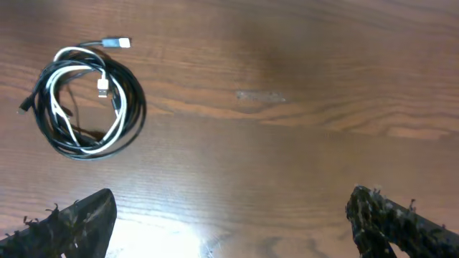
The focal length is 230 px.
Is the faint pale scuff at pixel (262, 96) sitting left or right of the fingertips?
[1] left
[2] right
[2]
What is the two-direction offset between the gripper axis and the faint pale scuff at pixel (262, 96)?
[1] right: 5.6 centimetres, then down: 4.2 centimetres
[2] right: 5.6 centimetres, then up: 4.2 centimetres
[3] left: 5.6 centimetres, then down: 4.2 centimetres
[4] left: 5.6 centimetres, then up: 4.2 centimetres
[1]
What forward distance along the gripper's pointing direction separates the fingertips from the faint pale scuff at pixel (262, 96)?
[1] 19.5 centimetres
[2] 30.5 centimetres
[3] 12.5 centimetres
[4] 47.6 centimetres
[2]
